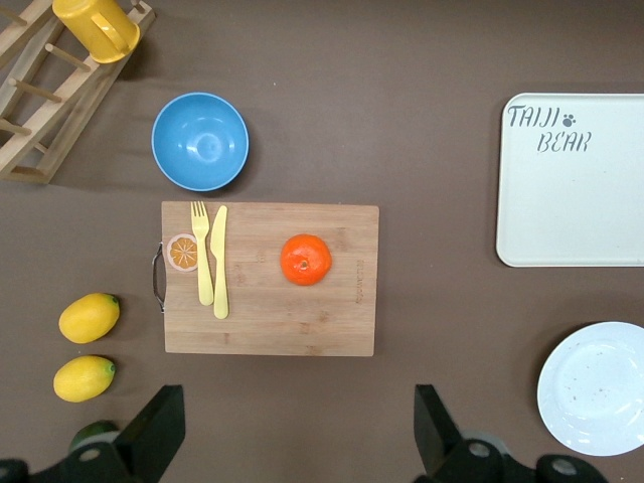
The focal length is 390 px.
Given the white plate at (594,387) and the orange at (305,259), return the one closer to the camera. the orange
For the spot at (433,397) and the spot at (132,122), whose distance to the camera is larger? the spot at (132,122)
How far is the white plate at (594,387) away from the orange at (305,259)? 527 millimetres
